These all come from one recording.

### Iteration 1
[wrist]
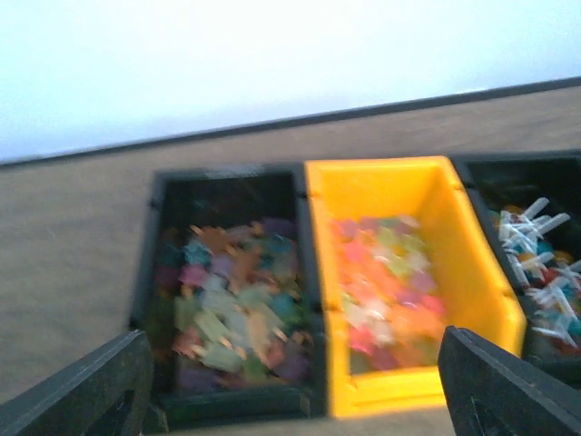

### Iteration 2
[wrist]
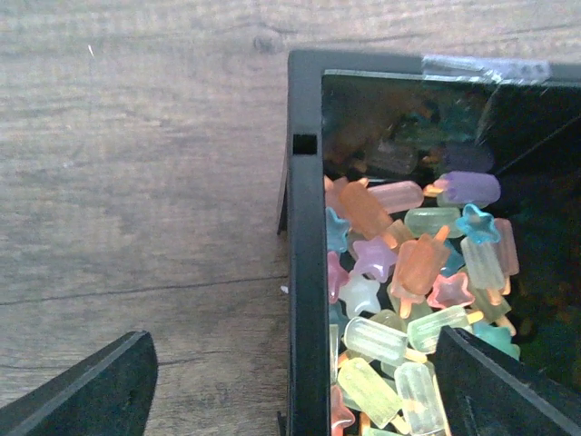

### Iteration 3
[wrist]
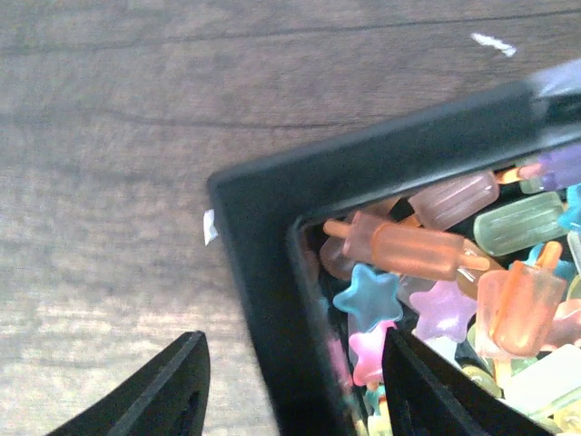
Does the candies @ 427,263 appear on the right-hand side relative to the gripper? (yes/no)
yes

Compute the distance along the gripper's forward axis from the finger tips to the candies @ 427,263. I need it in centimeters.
2.1

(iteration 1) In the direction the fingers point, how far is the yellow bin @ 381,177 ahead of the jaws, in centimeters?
21.0

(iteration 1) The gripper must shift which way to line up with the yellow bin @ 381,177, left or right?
right

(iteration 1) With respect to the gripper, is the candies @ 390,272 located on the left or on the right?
right

